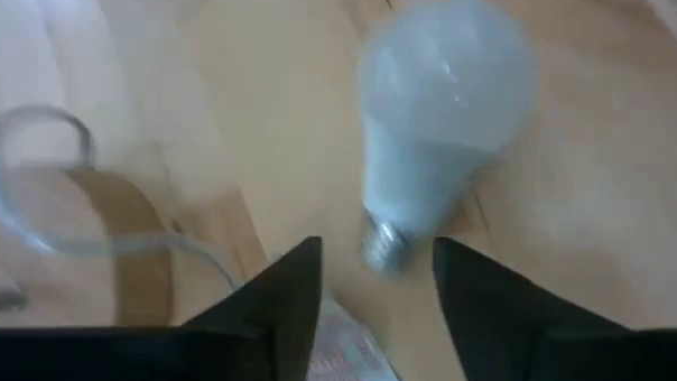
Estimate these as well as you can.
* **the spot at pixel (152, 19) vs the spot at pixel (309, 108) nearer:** the spot at pixel (309, 108)
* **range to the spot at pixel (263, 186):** 18.5 cm
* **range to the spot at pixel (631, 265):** 12.7 cm
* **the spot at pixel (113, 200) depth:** 19.4 cm
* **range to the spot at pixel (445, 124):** 11.0 cm
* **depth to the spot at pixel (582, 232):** 13.3 cm
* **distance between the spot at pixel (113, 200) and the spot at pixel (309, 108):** 11.6 cm
